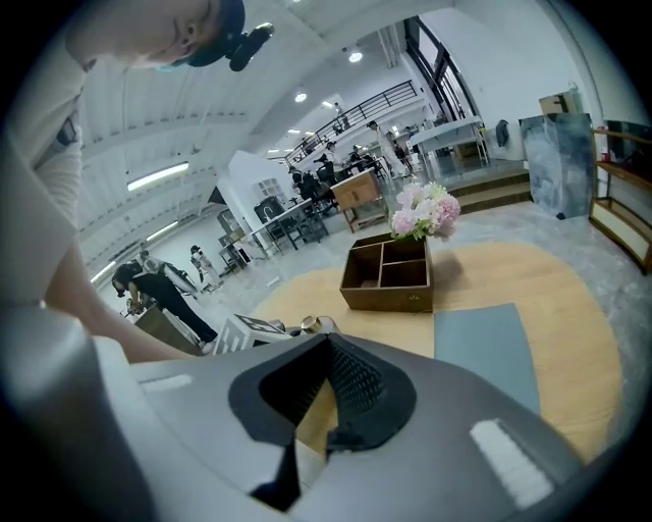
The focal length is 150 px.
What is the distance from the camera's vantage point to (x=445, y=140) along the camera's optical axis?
1.686 m

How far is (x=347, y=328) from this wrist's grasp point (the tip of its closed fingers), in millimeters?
238

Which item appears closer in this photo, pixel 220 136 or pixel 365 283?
pixel 365 283

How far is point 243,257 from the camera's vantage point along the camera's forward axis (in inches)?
148.55

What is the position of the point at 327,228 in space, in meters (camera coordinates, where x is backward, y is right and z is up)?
(-2.892, 0.004, 0.564)

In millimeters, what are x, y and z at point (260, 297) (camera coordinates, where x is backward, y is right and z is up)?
(-1880, -873, -505)

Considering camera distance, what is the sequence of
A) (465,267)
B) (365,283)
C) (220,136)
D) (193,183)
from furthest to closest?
(193,183), (220,136), (365,283), (465,267)

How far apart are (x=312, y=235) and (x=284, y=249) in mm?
1026

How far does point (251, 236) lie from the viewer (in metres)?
3.543

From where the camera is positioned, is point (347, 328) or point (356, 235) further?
point (356, 235)

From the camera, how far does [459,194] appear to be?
133.8 cm

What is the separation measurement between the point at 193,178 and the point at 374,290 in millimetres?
4513

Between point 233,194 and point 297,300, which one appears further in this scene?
point 233,194

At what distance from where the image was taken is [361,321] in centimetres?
31.7

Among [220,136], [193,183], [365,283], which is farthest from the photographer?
[193,183]

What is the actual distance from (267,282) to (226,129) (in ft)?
9.414

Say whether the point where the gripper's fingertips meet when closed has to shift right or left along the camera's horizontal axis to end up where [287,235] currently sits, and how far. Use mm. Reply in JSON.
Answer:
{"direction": "left", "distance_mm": 801}

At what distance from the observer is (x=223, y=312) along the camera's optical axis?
6.818 feet

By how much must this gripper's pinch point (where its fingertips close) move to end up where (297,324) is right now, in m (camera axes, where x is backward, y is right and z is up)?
(-0.295, -0.074, -0.130)

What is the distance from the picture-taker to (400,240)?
31.8cm

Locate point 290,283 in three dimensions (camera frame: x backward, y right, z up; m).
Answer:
(-0.663, -0.161, -0.112)

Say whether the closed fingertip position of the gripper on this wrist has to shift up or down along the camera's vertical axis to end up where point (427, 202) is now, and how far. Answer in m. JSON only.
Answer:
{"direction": "up", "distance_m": 0.146}

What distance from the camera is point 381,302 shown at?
29.8cm

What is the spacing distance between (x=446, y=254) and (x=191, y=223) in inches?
236.87

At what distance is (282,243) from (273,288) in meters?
2.130

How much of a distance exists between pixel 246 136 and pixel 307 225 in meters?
2.296

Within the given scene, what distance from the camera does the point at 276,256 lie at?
341.1 cm
